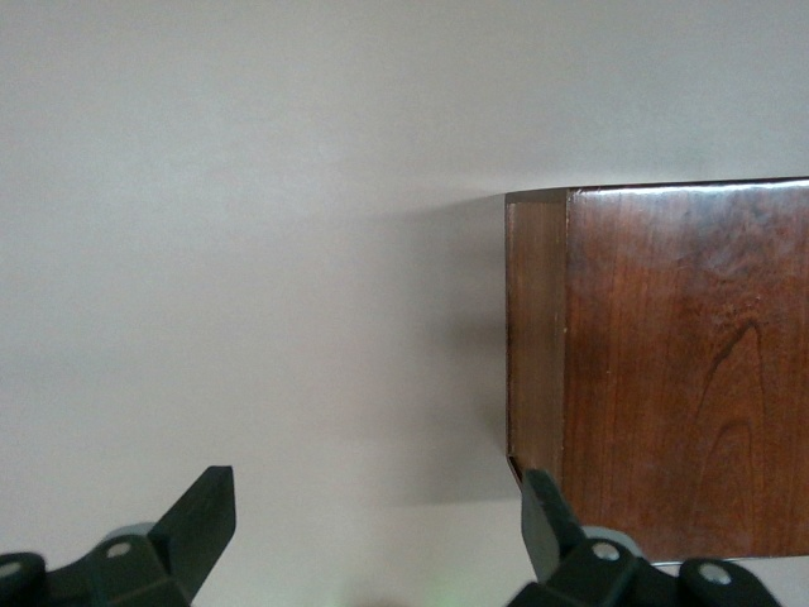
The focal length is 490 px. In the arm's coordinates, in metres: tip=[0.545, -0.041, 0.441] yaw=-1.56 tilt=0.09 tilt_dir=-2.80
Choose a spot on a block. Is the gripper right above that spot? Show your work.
Block: pixel (659, 297)
Where the gripper would land: (389, 298)
Error right in the image ≈ 0.221 m
Error up in the image ≈ 0.027 m
Image right, in the arm's axes = (cos(yaw), sin(yaw)) = (cos(-1.56), sin(-1.56)) = (0.011, -1.000)
Image up, in the arm's axes = (-sin(yaw), cos(yaw)) = (1.000, 0.011)
Move = error right * image right + error up * image up = 0.221 * (0.011, -1.000) + 0.027 * (1.000, 0.011) = (0.029, -0.221) m
Goal = tip + move = (0.545, -0.041) + (0.029, -0.221) = (0.574, -0.262) m
Distance to move = sqrt(0.029^2 + (-0.221)^2) = 0.223 m
Lined up (within 0.02 m)? 0.223 >= 0.02, so no
